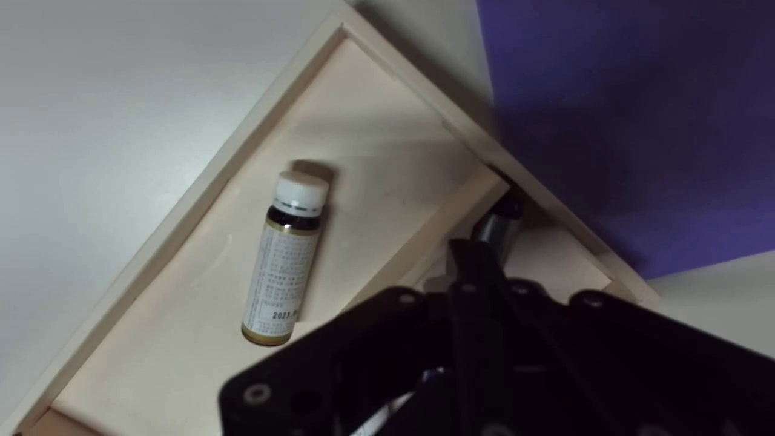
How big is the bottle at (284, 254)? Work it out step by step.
True span ≈ 7.9 cm
Opposite edges: (264, 344), (304, 174)
Apparent span = √((304 - 264)² + (344 - 174)²) = 175 px
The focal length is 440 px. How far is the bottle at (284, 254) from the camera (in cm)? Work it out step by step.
Distance from the camera = focal length × true span / apparent span = 440 × 7.9 / 175 = 19.9 cm
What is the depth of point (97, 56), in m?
0.183
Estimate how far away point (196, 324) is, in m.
0.220
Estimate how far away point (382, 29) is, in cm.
18.3
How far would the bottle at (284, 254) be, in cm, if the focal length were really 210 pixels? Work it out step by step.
Distance from the camera = focal length × true span / apparent span = 210 × 7.9 / 175 = 9.5 cm
